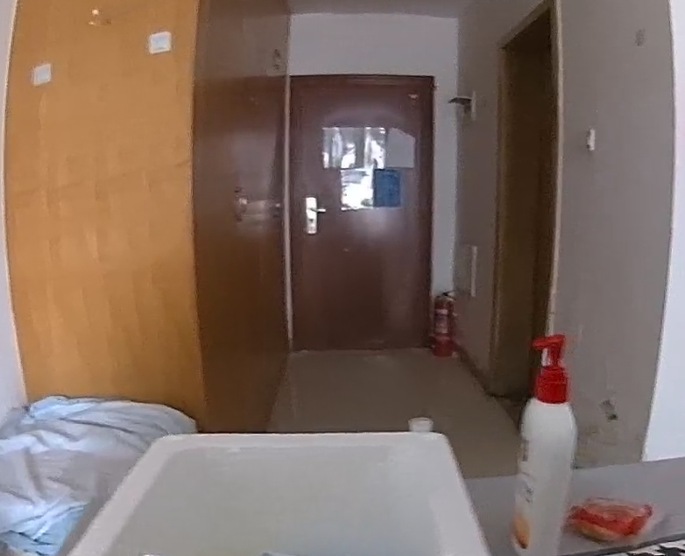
Along the camera's viewing axis, the point at (85,404) is 1.37m out.
Taking the point at (156,242) as the reference, the point at (242,357) is farther away by 0.65m.
Seen from the camera, the point at (2,441) lies at a depth of 1.18m.
Between the point at (172,24) and the point at (474,34), the greater distance from the camera belongs to the point at (474,34).
